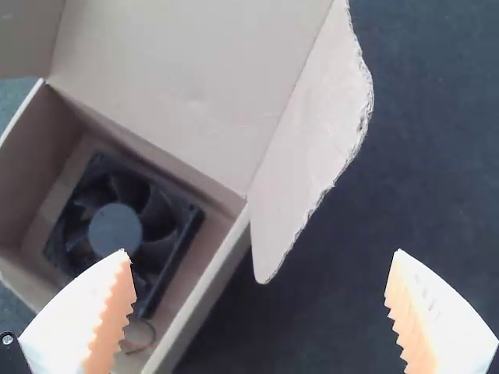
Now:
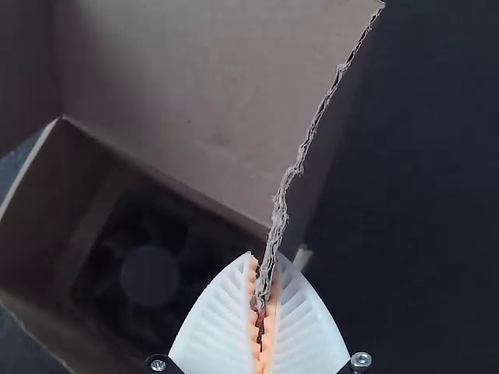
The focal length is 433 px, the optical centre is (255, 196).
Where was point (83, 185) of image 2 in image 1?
[57, 153]
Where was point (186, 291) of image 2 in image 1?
[148, 245]
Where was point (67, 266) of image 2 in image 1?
[38, 229]
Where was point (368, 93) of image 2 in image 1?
hidden
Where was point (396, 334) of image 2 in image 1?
[342, 293]
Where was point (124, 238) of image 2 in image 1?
[93, 197]
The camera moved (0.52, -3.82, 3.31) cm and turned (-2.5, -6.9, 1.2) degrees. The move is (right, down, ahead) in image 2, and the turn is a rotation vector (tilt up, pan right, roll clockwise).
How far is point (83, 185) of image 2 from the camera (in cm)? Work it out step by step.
Match in image 1: (57, 153)
Lens distortion: too large to triangulate
Estimated depth ≈ 29.5 cm
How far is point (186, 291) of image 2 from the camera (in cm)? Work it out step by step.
Match in image 1: (148, 245)
Lens distortion: small
Corrected for the turn = (148, 245) rotated by (2.5, 6.9, -1.2) degrees = (203, 227)
Disparity in y = 227 - 291 = -64 px
Pixels from centre = 227 - 196 = 31 px
Depth = (focal length * move down - pixels from centre * move ahead) / disparity = (433 * (-3.82) - 31 * 3.31) / (-64) = (-1654.06 - 102.61) / (-64) = -1756.67 / (-64) = 27.4 cm
